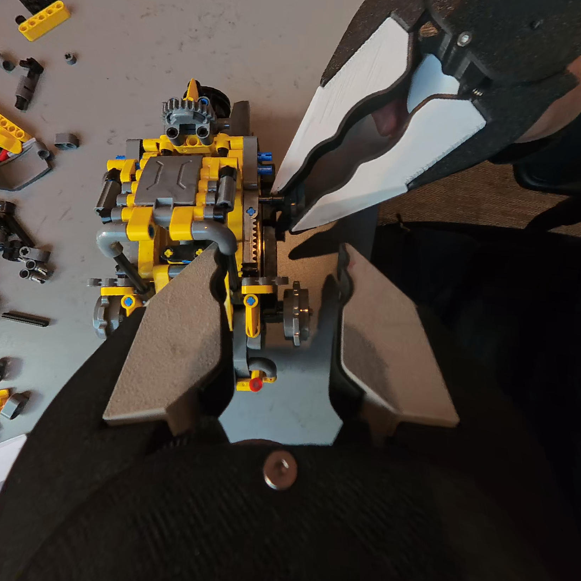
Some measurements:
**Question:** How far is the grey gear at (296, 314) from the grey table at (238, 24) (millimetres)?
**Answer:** 238

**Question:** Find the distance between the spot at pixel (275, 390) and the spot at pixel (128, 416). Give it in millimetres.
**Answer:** 147

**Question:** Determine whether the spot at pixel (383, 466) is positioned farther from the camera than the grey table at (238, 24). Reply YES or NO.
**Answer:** NO.

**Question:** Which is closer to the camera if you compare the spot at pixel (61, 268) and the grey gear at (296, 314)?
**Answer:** grey gear at (296, 314)

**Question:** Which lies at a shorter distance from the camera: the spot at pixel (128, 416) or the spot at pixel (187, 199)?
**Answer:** spot at pixel (128, 416)

